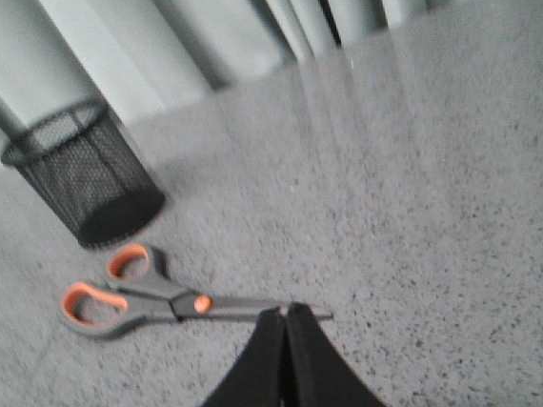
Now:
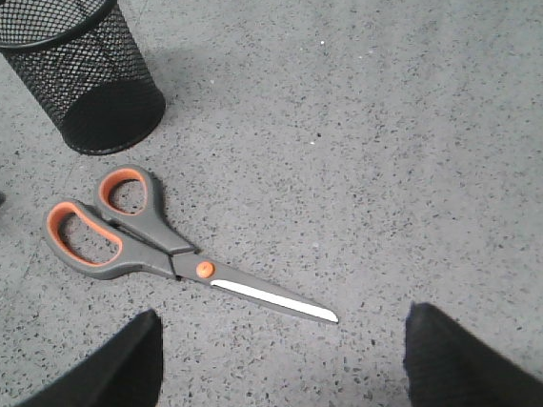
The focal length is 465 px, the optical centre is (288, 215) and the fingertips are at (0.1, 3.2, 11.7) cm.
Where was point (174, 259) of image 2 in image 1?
[174, 303]
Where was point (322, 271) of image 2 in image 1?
[312, 279]
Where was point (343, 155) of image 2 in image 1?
[320, 190]
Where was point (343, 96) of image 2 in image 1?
[314, 149]
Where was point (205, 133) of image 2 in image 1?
[199, 207]
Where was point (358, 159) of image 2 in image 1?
[333, 189]
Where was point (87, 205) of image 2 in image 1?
[97, 283]
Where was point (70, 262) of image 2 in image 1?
[81, 330]
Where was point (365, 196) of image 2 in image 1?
[343, 213]
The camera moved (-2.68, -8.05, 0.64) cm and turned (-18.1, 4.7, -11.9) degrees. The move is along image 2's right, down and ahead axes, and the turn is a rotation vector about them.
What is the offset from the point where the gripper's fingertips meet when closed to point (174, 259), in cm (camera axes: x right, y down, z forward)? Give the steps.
Same point in image 1: (174, 303)
Lens distortion: small
With the camera's turn undone = (174, 303) rotated by (18.1, -4.7, 11.9) degrees = (132, 126)
Disparity in y = 126 − 259 = -133 px
Pixels from centre = 126 − 215 = -89 px
Depth = (focal length × move down − pixels from centre × move ahead) / disparity = (465 × (-8.05) − (-89) × 0.64) / (-133) = (-3743.25 − (-56.96)) / (-133) = -3686.29 / (-133) = 27.7 cm
Right of the camera = (x − centre x) × depth / focal length = (174 − 288) × 27.7 / 465 = -6.8 cm
Down from the camera = (y − centre y) × depth / focal length = (259 − 215) × 27.7 / 465 = 2.6 cm
From the fingertips = (right, down, depth) − fingertips = (-6.8, 2.6, 27.7) − (0.1, 3.2, 11.7) = (-6.9, -0.6, 16.0) cm
Is that point where the fingertips would close? no
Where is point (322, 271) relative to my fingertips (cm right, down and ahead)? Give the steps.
Same point in image 1: (312, 279)
Lens distortion: small
With the camera's turn undone = (312, 279) rotated by (18.1, -4.7, 11.9) degrees = (275, 131)
Disparity in y = 131 − 271 = -140 px
Pixels from centre = 131 − 215 = -84 px
Depth = (focal length × move down − pixels from centre × move ahead) / disparity = (465 × (-8.05) − (-84) × 0.64) / (-140) = (-3743.25 − (-53.76)) / (-140) = -3689.49 / (-140) = 26.4 cm
Right of the camera = (x − centre x) × depth / focal length = (322 − 288) × 26.4 / 465 = 1.9 cm
Down from the camera = (y − centre y) × depth / focal length = (271 − 215) × 26.4 / 465 = 3.2 cm
From the fingertips = (right, down, depth) − fingertips = (1.9, 3.2, 26.4) − (0.1, 3.2, 11.7) = (1.8, 0.0, 14.7) cm
Is that point where the fingertips would close? no
